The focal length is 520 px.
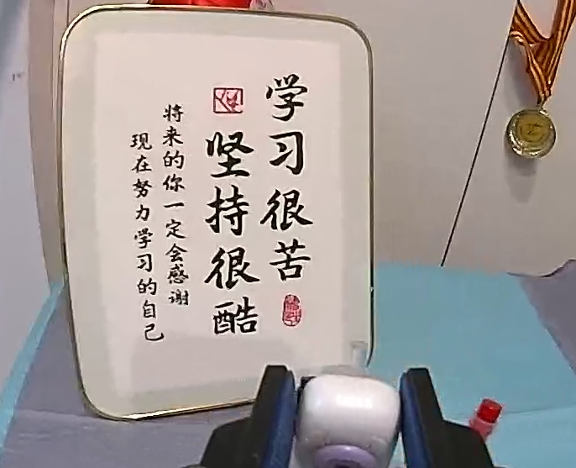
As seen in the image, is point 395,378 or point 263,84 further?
point 395,378

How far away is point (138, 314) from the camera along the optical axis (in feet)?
0.93

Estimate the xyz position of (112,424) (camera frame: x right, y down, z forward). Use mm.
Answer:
(-109, 112, 283)

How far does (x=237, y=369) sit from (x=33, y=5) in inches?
17.53

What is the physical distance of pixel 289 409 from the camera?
0.11 meters

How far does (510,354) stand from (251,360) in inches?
8.43

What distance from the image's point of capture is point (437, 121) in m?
0.58

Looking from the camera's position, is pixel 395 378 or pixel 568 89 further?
pixel 568 89

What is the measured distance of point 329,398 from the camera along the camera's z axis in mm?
111

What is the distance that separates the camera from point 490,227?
65.6cm

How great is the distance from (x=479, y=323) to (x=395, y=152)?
0.27 m

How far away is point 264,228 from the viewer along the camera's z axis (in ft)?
1.00

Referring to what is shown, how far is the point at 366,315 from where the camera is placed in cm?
33.3

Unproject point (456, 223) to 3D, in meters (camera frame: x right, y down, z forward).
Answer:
(0.221, -0.014, 0.654)

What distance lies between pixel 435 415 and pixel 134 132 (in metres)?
0.23

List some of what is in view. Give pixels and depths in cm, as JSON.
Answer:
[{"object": "framed calligraphy board", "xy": [215, 208], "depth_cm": 29.3}, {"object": "white correction-tape dispenser", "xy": [346, 418], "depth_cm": 10.8}]

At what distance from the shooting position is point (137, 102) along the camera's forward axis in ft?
0.89
